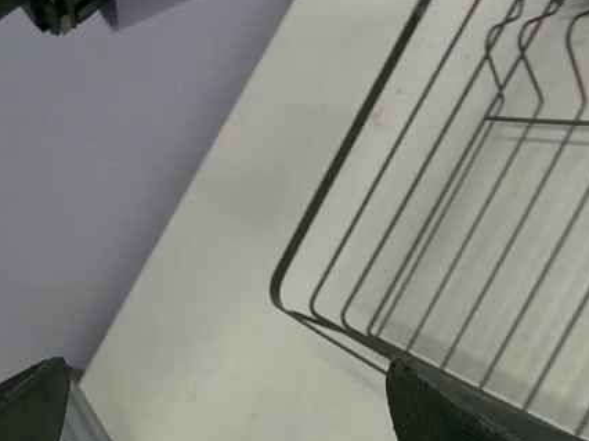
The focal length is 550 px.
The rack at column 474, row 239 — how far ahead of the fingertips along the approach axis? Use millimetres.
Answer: approx. 208mm
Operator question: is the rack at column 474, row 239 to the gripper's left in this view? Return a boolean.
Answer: false
